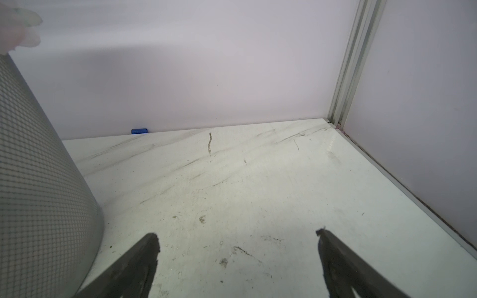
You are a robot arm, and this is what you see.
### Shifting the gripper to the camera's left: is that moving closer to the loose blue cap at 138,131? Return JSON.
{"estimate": "yes"}

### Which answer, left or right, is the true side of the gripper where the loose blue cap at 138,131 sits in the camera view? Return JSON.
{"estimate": "left"}

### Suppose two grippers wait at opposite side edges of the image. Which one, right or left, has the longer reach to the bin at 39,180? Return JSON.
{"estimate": "right"}

